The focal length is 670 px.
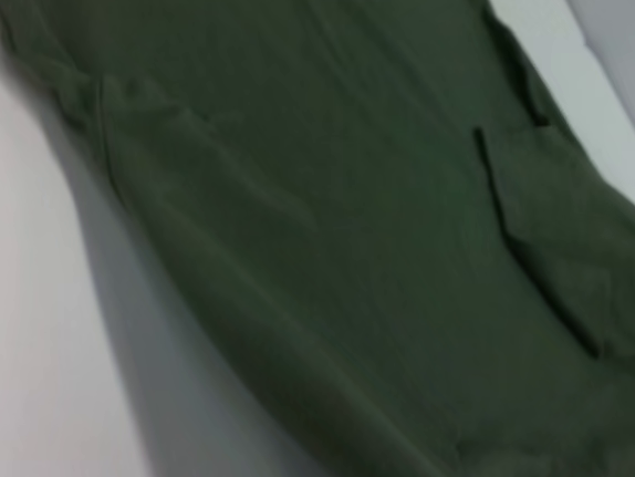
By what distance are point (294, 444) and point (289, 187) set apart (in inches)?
4.74

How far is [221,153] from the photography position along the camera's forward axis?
0.30 meters

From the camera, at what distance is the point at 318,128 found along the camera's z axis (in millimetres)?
363

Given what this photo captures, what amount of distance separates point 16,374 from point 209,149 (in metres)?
0.13

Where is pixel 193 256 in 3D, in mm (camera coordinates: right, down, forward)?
(-48, 7, 259)

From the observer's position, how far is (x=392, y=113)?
0.43m

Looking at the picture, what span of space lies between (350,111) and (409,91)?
0.08 m

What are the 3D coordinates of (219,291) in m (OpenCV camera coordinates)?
(-0.038, 0.020, 0.259)

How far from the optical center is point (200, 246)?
0.26 m

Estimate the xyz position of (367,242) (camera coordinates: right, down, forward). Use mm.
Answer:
(26, 2, 348)

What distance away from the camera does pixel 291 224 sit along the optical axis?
31.0cm

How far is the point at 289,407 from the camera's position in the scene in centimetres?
26.3

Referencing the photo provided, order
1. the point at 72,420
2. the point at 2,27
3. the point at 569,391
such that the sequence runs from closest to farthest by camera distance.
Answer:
the point at 72,420
the point at 2,27
the point at 569,391

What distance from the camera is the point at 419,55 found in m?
0.50

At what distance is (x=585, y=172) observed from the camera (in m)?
0.56

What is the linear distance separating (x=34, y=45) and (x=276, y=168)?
116 millimetres

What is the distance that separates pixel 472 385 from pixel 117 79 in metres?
0.23

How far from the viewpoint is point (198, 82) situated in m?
0.31

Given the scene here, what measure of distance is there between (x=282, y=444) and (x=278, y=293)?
0.200 feet

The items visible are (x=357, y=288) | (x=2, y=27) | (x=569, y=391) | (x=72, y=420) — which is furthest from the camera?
(x=569, y=391)

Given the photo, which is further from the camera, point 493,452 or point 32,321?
point 493,452

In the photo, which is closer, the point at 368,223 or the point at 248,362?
the point at 248,362
